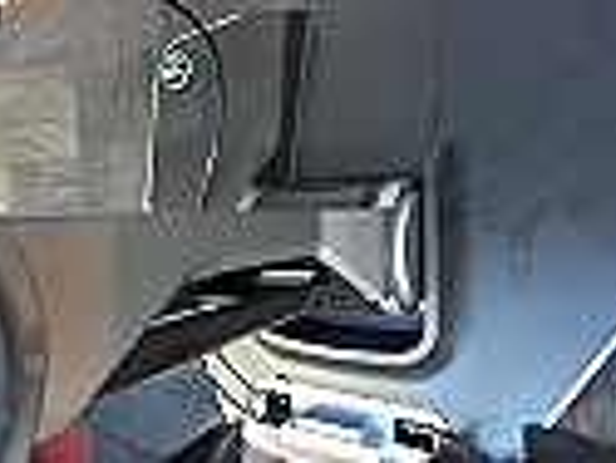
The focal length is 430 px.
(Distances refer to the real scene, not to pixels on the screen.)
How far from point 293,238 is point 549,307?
285 mm

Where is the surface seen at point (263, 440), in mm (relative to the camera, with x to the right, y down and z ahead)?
(-55, 262, 534)

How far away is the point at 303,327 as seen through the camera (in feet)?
1.70

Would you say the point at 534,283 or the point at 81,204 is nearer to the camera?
the point at 534,283

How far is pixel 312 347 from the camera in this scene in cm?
48.0

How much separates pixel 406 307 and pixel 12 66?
4.378ft

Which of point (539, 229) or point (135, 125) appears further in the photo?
point (135, 125)

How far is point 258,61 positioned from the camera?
0.57 meters

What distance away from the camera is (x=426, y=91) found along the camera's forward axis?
0.47m

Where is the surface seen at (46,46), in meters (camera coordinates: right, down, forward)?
(-0.683, -0.484, 1.126)

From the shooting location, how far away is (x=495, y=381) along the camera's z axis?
0.42 metres

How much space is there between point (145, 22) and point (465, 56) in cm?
77.7

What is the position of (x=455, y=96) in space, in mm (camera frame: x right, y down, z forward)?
(155, -142, 453)

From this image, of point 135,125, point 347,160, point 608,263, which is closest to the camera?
point 608,263

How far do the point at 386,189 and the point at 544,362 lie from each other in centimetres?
21.9

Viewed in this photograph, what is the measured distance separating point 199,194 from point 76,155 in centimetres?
65.1

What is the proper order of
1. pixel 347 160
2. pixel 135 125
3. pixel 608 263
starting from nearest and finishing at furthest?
pixel 608 263, pixel 347 160, pixel 135 125

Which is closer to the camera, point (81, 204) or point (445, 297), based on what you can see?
point (445, 297)

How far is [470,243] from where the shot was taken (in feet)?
1.43

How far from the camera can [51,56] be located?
111.9 centimetres

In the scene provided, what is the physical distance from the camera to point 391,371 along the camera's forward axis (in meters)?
0.47

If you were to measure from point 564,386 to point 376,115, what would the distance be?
35.4 centimetres

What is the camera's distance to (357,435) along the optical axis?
1.540 ft
